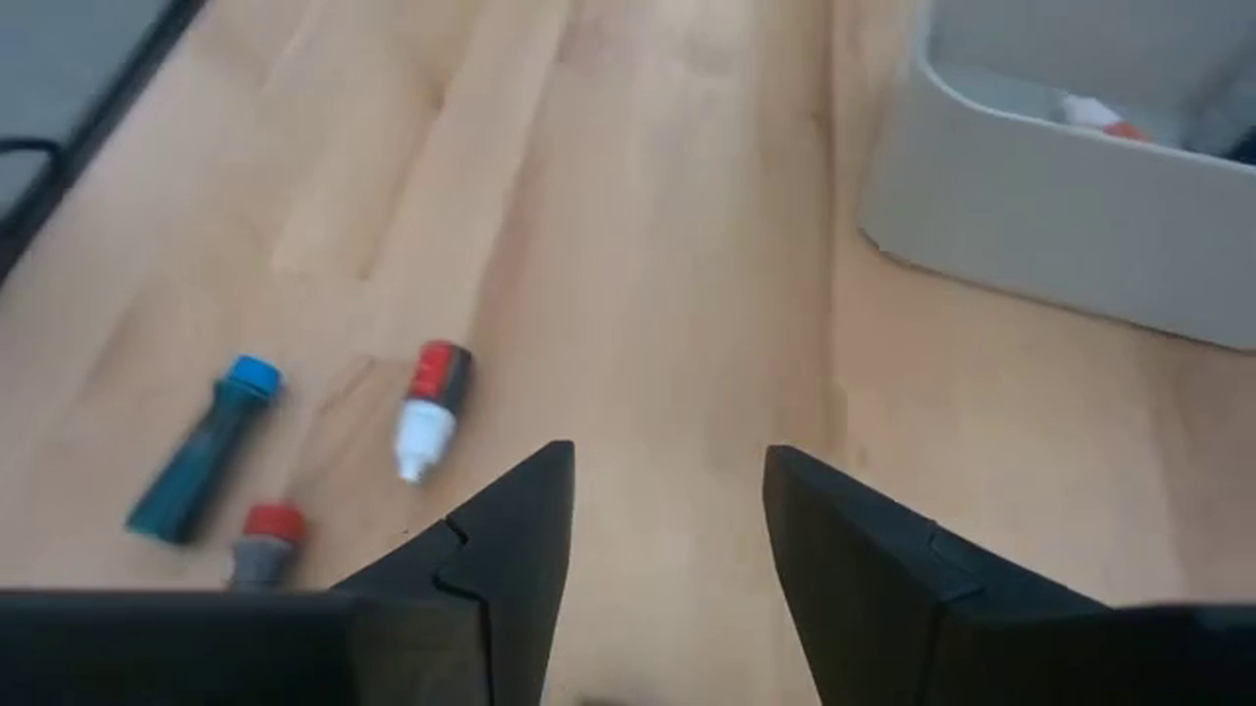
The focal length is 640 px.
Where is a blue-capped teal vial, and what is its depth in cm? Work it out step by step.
Position in the image: (171, 506)
Endpoints: (186, 438), (229, 466)
Size in the image = √((229 - 186)² + (466 - 438)²) = 51 px
True size ≈ 1.6 cm
Distance = focal length × true size / size in the image = 640 × 1.6 / 51 = 20.1 cm
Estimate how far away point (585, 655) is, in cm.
19.3
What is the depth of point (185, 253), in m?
0.27
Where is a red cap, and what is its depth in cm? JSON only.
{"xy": [277, 520], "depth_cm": 19.9}
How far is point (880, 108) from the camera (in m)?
0.30
